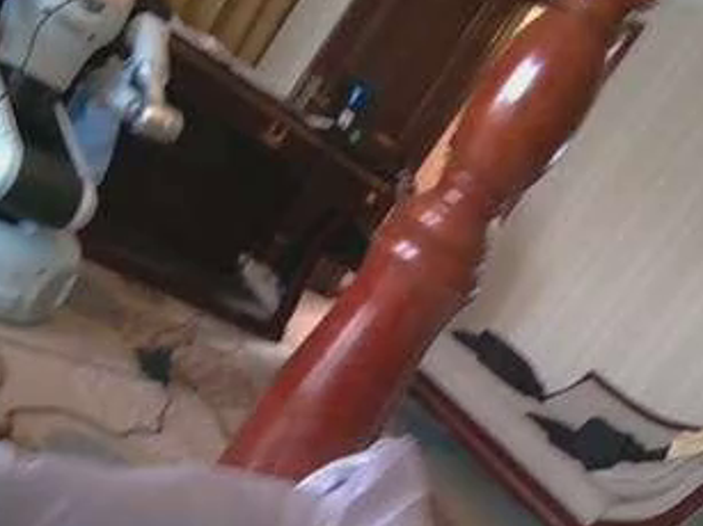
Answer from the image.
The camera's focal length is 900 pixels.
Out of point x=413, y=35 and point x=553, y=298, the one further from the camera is point x=413, y=35.
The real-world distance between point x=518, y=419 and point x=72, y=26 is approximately 202 cm.
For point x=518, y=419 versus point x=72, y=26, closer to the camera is point x=72, y=26.
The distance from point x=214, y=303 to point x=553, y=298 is 166 cm.
